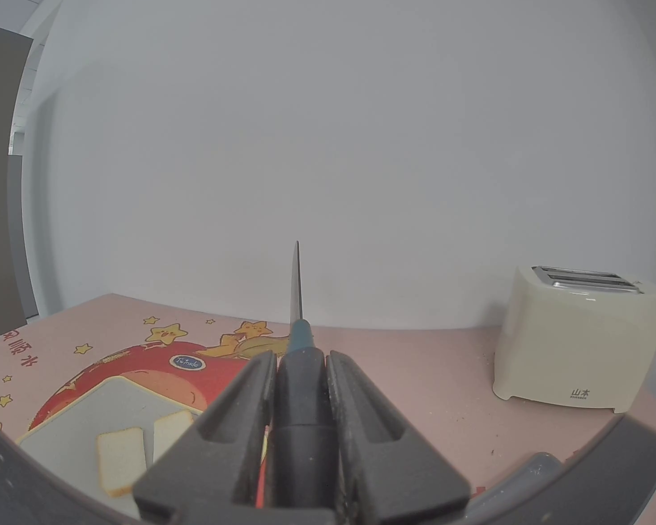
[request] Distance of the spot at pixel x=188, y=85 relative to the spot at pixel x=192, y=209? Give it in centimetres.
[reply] 30
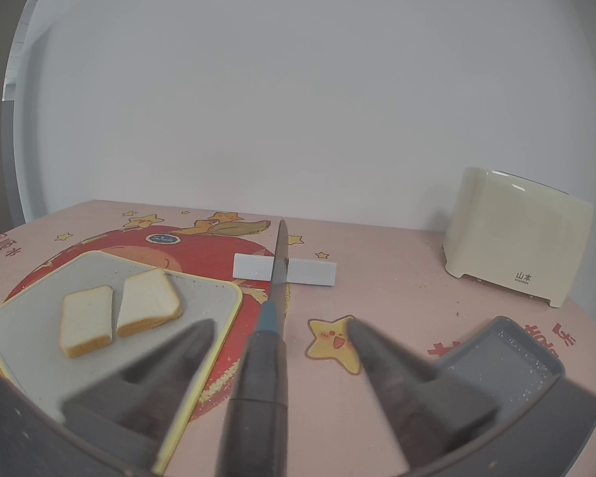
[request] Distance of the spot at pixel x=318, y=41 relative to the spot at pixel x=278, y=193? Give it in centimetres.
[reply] 33
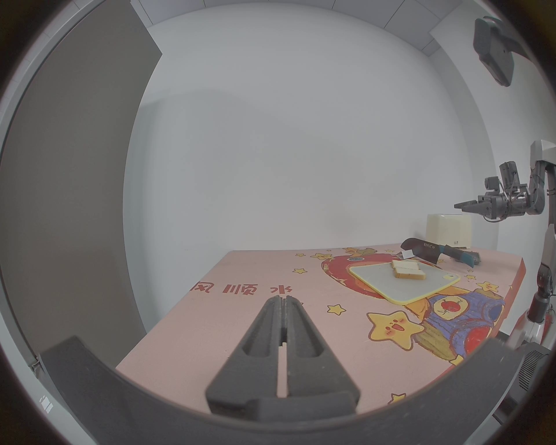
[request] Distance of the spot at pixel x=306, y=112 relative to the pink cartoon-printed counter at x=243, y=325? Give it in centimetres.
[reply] 79
